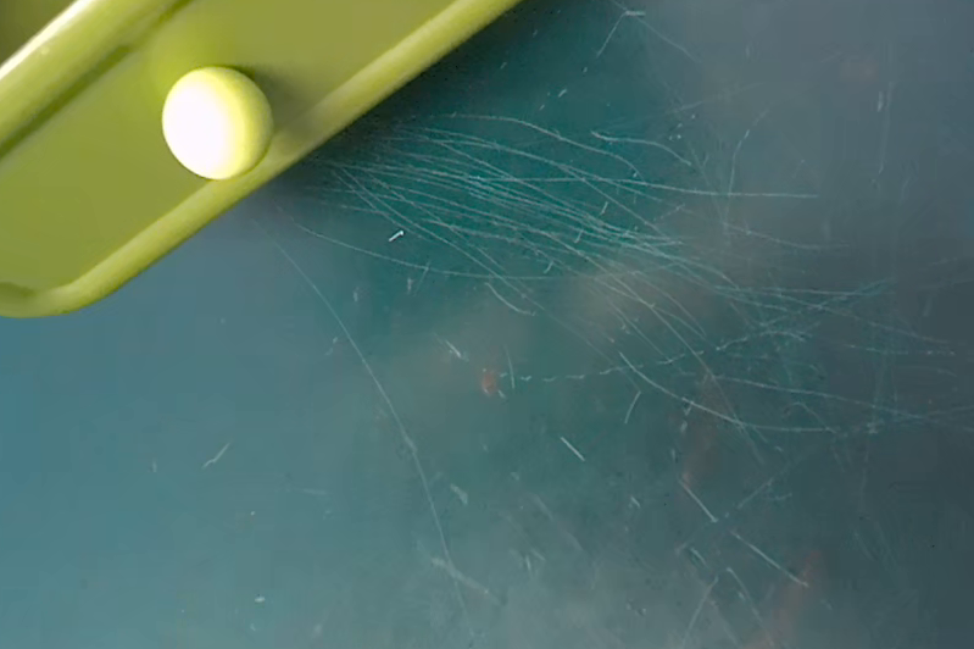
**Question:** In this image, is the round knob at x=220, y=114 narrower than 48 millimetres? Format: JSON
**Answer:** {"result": true}

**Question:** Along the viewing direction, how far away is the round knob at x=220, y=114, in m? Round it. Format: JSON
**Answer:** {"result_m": 0.19}

